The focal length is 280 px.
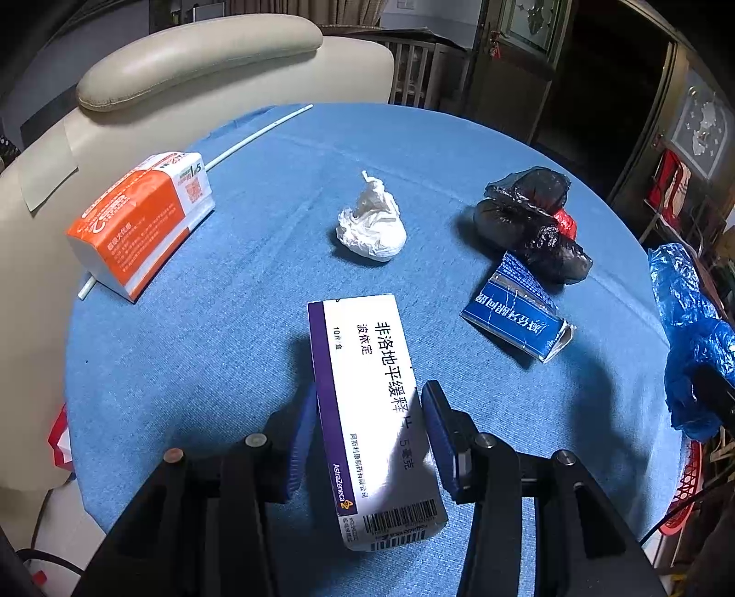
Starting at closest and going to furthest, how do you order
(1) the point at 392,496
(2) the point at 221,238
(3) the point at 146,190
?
1. (1) the point at 392,496
2. (3) the point at 146,190
3. (2) the point at 221,238

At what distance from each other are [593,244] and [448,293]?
0.878 ft

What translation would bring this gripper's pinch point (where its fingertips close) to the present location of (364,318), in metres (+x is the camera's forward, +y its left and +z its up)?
(0.002, 0.000, 0.033)

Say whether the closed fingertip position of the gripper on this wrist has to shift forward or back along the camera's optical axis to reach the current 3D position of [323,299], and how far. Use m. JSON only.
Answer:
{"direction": "forward", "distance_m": 0.060}

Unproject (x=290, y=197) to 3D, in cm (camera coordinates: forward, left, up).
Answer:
(25.7, 7.5, 11.8)

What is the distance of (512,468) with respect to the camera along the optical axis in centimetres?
6.1

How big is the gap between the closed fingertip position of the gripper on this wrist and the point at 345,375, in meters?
0.018

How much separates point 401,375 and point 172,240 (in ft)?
0.713

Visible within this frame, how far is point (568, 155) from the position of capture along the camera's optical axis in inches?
91.34

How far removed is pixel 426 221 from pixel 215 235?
194mm

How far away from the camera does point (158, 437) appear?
123 millimetres

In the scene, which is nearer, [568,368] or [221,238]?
[568,368]

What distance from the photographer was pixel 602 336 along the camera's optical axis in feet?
0.633

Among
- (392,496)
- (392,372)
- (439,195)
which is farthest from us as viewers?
(439,195)

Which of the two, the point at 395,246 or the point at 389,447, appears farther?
the point at 395,246

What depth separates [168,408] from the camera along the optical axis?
135 mm

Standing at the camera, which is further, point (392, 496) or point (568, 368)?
point (568, 368)

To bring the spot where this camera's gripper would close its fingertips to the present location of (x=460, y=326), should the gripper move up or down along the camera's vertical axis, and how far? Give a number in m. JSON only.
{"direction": "up", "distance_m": 0.027}

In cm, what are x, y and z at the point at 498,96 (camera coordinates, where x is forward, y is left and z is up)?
(123.5, -84.0, 138.4)

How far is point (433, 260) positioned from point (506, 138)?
50.3cm

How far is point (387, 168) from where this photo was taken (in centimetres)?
30.6

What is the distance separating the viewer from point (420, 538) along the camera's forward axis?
0.086 m

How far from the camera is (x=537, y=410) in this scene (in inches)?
6.05

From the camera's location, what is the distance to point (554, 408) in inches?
6.09

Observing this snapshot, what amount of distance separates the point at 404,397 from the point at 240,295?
136 millimetres

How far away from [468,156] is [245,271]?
0.369m

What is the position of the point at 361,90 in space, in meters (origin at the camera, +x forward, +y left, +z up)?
(0.586, 0.012, 0.610)
